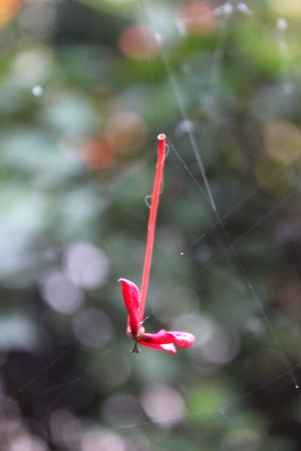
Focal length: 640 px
The thin red stem @ (x=152, y=222) is how far from the camera (m)? Round it. Number only.
Answer:
0.10
In the real world, how long is the thin red stem @ (x=152, y=222) (m)? Round it. Number only.
Answer:
0.03
What depth does the camera see the red petal @ (x=131, y=304) at (m)? Round it. Number only.
Answer:
0.11
